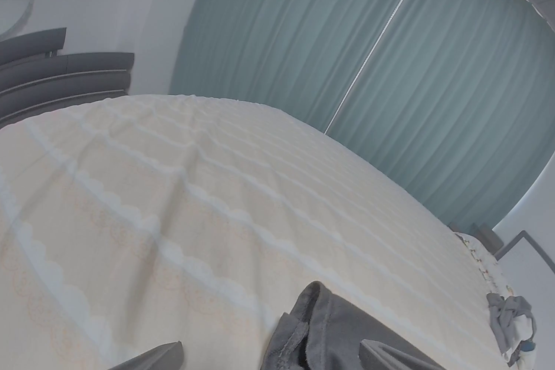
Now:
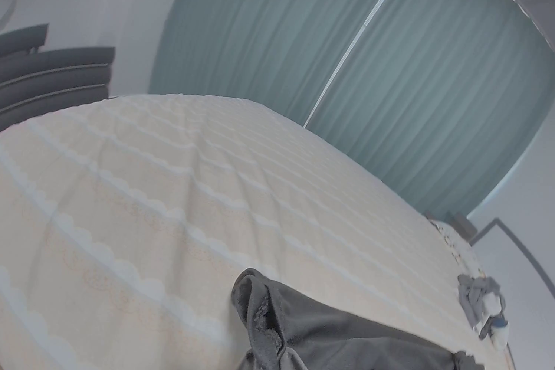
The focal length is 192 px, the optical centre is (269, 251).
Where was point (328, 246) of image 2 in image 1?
[353, 269]
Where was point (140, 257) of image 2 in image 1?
[92, 284]
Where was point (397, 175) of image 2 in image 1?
[421, 185]
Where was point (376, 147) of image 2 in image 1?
[399, 156]
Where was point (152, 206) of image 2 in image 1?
[125, 214]
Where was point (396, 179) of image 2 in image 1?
[420, 190]
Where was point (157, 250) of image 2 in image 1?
[116, 275]
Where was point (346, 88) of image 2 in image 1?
[368, 94]
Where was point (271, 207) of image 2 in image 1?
[282, 217]
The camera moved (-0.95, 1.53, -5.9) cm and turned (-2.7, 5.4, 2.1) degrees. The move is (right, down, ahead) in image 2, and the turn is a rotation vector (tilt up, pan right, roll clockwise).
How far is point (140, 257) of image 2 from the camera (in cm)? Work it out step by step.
Match in image 1: (92, 284)
Lens distortion: too large to triangulate
Estimated depth ~ 14.2 cm
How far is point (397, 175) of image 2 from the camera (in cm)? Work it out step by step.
Match in image 1: (421, 185)
Lens distortion: too large to triangulate
Estimated depth ~ 136.6 cm
